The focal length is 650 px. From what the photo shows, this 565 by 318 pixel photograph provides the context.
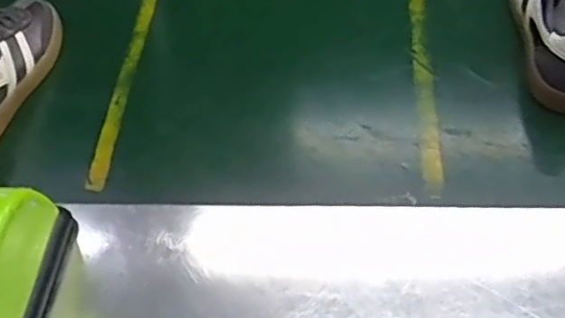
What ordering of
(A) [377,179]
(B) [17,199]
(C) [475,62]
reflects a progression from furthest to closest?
1. (C) [475,62]
2. (A) [377,179]
3. (B) [17,199]

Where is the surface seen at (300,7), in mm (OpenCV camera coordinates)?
(22, -186, 796)

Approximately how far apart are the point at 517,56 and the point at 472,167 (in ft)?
0.51

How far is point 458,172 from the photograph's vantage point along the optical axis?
2.123 ft

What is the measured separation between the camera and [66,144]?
0.79 metres

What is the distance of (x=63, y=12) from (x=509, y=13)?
1.837ft

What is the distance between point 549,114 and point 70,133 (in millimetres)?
548

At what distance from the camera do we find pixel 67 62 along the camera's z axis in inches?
31.23

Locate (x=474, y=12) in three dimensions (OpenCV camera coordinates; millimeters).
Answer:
(227, -174, 776)

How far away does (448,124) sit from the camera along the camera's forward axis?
2.261 ft

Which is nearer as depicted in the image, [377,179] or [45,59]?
[377,179]

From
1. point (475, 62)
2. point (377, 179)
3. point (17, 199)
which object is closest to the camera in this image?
point (17, 199)

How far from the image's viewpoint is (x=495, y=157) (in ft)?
2.17

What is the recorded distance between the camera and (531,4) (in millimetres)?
719

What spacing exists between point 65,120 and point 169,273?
0.30m

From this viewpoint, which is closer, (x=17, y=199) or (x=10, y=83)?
(x=17, y=199)

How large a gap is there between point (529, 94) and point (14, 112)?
579 millimetres

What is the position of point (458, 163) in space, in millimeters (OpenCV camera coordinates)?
(175, 4, 655)

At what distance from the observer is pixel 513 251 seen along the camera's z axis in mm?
1062

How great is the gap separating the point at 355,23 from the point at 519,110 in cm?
21.3

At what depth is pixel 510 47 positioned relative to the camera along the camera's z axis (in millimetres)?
733

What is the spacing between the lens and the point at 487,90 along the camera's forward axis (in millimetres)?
707
